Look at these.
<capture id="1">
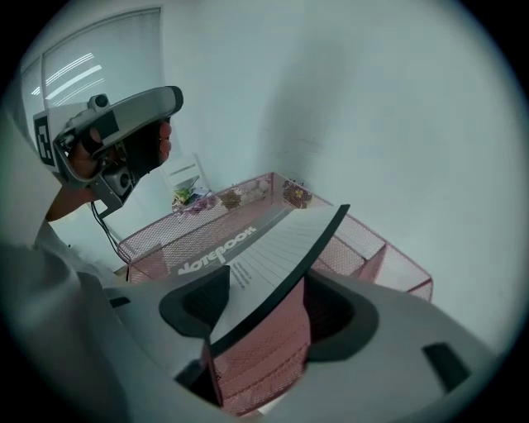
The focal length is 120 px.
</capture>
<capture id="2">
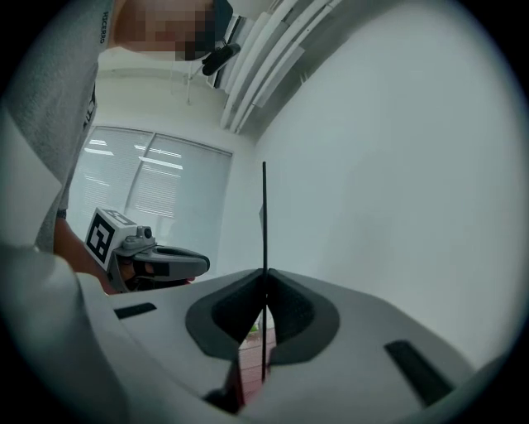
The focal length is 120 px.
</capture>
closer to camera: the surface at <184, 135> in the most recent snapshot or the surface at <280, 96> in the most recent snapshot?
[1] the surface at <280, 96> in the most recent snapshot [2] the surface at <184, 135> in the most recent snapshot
2

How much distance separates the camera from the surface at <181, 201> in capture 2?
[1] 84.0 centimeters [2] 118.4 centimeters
2

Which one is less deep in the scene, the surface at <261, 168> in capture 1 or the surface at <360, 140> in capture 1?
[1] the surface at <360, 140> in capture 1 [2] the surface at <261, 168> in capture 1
1

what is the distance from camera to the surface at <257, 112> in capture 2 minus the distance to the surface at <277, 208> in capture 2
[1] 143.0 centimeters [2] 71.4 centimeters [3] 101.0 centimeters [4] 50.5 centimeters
3

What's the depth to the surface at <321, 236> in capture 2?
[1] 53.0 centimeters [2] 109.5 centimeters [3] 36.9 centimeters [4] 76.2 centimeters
1

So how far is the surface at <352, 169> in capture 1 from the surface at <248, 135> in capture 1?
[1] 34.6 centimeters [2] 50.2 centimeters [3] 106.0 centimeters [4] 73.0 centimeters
2

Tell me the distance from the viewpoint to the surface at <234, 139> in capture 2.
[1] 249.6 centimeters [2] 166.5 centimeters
2

